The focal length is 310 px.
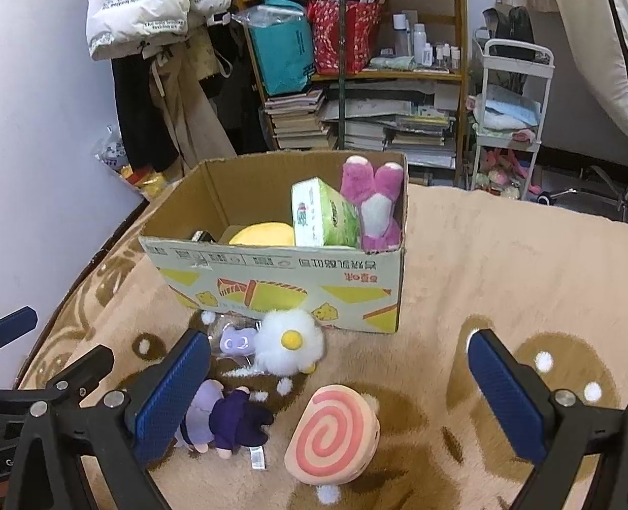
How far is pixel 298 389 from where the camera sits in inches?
10.38

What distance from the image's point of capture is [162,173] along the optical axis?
1.062 meters

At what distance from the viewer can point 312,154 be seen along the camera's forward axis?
32.4cm

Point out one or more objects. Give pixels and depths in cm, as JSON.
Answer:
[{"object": "open cardboard box", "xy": [285, 279], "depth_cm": 25.2}, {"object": "purple-haired doll", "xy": [224, 418], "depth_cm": 23.7}, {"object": "beige blanket", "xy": [519, 271], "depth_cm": 30.1}, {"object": "pink plush", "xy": [376, 203], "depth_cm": 29.4}, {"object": "cluttered bookshelf", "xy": [357, 58], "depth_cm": 81.7}, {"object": "white trolley", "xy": [509, 109], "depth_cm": 69.1}]

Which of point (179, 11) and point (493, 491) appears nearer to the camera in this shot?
point (493, 491)

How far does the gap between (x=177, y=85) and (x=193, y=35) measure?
7.42 inches

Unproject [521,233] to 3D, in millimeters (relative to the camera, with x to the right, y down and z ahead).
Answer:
(264, -25, 337)

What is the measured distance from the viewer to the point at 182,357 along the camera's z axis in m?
0.092

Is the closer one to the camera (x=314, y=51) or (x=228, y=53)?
(x=314, y=51)

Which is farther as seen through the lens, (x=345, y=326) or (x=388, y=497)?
(x=345, y=326)

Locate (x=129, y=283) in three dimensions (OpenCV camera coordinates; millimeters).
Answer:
(-272, 44, 404)

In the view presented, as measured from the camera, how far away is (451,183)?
41.35 inches

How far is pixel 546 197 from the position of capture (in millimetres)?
877

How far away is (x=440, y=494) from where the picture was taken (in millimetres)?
181

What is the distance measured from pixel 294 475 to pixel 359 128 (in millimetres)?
1033

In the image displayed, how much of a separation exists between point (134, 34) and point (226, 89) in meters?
0.521

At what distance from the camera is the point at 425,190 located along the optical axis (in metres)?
0.426

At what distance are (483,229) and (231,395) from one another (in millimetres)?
345
